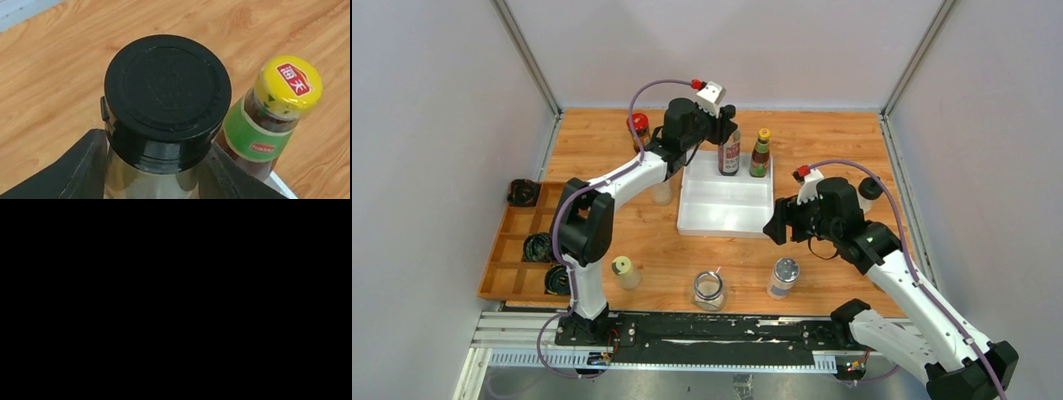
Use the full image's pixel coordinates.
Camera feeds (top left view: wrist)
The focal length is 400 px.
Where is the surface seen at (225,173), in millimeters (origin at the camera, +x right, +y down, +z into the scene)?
(13, 19, 105)

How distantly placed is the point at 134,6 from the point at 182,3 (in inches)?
2.31

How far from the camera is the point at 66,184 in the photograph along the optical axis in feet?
0.307

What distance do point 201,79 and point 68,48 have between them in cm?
34.6

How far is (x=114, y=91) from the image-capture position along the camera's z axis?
101mm

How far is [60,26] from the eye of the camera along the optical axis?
1.434ft

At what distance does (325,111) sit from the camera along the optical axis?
436 millimetres

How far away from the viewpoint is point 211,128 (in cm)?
10.1

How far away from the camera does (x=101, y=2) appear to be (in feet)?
1.520

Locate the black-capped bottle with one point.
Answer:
[166, 91]

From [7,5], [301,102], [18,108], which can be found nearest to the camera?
[301,102]

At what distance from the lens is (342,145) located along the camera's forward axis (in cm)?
41.8

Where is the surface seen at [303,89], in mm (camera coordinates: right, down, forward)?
(64, -5, 203)

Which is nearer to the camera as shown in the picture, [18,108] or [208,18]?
[18,108]

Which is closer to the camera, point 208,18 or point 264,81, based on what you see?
point 264,81

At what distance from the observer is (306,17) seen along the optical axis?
0.501m

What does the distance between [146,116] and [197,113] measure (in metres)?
0.013

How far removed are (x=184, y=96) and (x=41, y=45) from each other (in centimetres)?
35.7
